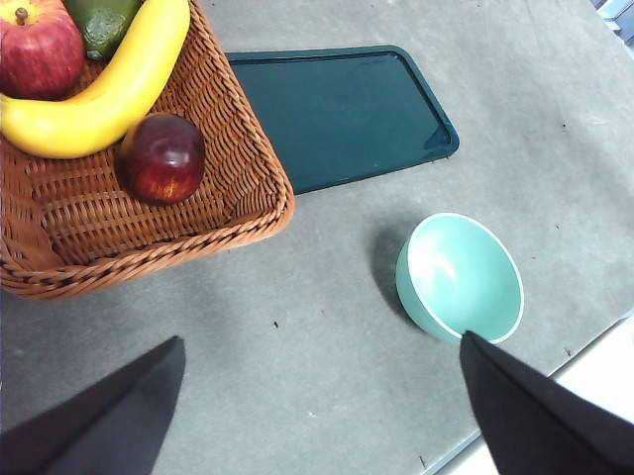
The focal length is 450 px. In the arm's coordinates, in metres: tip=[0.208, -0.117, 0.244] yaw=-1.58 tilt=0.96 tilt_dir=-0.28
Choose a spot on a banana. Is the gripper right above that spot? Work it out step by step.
Banana: pixel (73, 128)
Where the gripper would land: (209, 447)
Error right in the image ≈ -0.124 m
Error up in the image ≈ 0.183 m
Image right, in the arm's axes = (cos(yaw), sin(yaw)) = (cos(-1.58), sin(-1.58)) = (-0.009, -1.000)
Image up, in the arm's axes = (-sin(yaw), cos(yaw)) = (1.000, -0.009)
Move = error right × image right + error up × image up = -0.124 × (-0.009, -1.000) + 0.183 × (1.000, -0.009) = (0.184, 0.122) m
Goal = tip + move = (0.208, -0.117) + (0.184, 0.122) = (0.392, 0.005) m
Length of the move = √(0.184² + 0.122²) = 0.221 m
Lined up (within 0.02 m)? 0.221 ≥ 0.02, so no
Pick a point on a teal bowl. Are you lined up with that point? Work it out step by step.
Teal bowl: pixel (459, 281)
Where the gripper would land: (209, 447)
Error right in the image ≈ 0.227 m
Error up in the image ≈ 0.159 m
Image right, in the arm's axes = (cos(yaw), sin(yaw)) = (cos(-1.58), sin(-1.58)) = (-0.009, -1.000)
Image up, in the arm's axes = (-sin(yaw), cos(yaw)) = (1.000, -0.009)
Move = error right × image right + error up × image up = 0.227 × (-0.009, -1.000) + 0.159 × (1.000, -0.009) = (0.157, -0.228) m
Goal = tip + move = (0.208, -0.117) + (0.157, -0.228) = (0.365, -0.345) m
Length of the move = √(0.157² + (-0.228)²) = 0.277 m
Lined up (within 0.02 m)? 0.277 ≥ 0.02, so no
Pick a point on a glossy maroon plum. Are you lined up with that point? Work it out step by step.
Glossy maroon plum: pixel (159, 165)
Where the gripper would land: (209, 447)
Error right in the image ≈ -0.065 m
Error up in the image ≈ 0.162 m
Image right, in the arm's axes = (cos(yaw), sin(yaw)) = (cos(-1.58), sin(-1.58)) = (-0.009, -1.000)
Image up, in the arm's axes = (-sin(yaw), cos(yaw)) = (1.000, -0.009)
Move = error right × image right + error up × image up = -0.065 × (-0.009, -1.000) + 0.162 × (1.000, -0.009) = (0.163, 0.064) m
Goal = tip + move = (0.208, -0.117) + (0.163, 0.064) = (0.371, -0.053) m
Length of the move = √(0.163² + 0.064²) = 0.175 m
Lined up (within 0.02 m)? 0.175 ≥ 0.02, so no
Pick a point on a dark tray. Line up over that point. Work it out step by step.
Dark tray: pixel (349, 114)
Where the gripper would land: (209, 447)
Error right in the image ≈ 0.104 m
Error up in the image ≈ 0.331 m
Image right, in the arm's axes = (cos(yaw), sin(yaw)) = (cos(-1.58), sin(-1.58)) = (-0.009, -1.000)
Image up, in the arm's axes = (-sin(yaw), cos(yaw)) = (1.000, -0.009)
Move = error right × image right + error up × image up = 0.104 × (-0.009, -1.000) + 0.331 × (1.000, -0.009) = (0.330, -0.107) m
Goal = tip + move = (0.208, -0.117) + (0.330, -0.107) = (0.538, -0.224) m
Length of the move = √(0.330² + (-0.107)²) = 0.347 m
Lined up before the move (within 0.02 m)? 0.347 ≥ 0.02, so no
